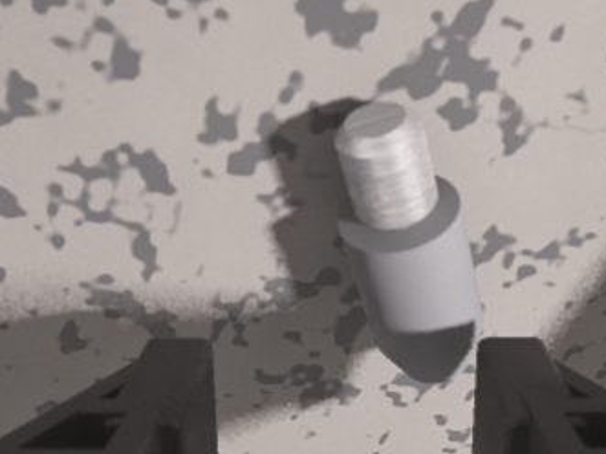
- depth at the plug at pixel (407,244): 108 mm.
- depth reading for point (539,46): 111 mm.
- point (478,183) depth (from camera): 123 mm.
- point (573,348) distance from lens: 145 mm.
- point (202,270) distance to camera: 127 mm.
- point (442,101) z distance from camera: 114 mm.
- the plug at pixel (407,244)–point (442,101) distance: 20 mm.
